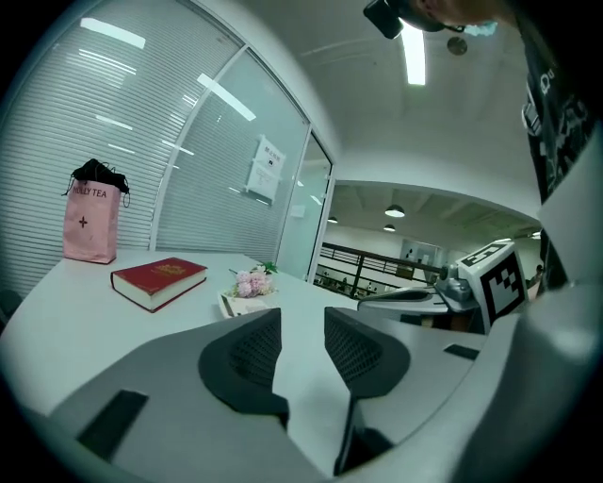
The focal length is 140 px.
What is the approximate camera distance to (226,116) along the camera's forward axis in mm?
730

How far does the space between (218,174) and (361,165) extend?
244.0 cm

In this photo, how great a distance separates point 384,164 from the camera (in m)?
2.132

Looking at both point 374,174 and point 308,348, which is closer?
point 308,348

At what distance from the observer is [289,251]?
1816 mm

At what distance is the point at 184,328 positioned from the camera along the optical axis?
0.733 feet

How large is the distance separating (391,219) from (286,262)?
158.06 inches

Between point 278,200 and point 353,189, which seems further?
point 353,189

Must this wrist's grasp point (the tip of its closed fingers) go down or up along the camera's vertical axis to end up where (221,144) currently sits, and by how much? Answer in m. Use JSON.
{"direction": "up", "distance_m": 0.706}

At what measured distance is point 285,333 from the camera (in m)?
0.316

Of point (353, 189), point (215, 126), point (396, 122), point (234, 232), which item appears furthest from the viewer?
point (353, 189)

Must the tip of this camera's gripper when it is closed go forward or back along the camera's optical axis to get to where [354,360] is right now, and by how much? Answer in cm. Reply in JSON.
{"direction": "back", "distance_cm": 5.1}

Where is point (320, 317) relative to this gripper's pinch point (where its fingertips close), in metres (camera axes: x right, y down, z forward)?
(0.057, 0.193, 0.317)

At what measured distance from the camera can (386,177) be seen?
2.110 metres

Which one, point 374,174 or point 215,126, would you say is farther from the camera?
point 374,174

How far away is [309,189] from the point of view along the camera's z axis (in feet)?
6.516

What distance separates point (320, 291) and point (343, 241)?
14.122 feet

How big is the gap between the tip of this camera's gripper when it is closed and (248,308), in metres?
0.314

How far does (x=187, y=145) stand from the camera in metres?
0.609

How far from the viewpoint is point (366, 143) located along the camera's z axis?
2.300 m

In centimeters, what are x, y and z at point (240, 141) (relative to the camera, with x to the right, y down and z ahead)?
(-44.6, -74.8, 88.8)

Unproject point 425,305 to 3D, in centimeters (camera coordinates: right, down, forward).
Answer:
(13.7, 7.0, 11.9)

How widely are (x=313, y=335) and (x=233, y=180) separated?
3.453 feet

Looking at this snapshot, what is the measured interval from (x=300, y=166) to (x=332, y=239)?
353.7cm

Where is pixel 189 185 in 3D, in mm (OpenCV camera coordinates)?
(-660, -334, 692)

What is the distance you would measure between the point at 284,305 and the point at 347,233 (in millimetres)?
4581

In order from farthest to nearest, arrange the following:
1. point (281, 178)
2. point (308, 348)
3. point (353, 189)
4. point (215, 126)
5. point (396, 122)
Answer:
point (353, 189) → point (396, 122) → point (281, 178) → point (215, 126) → point (308, 348)
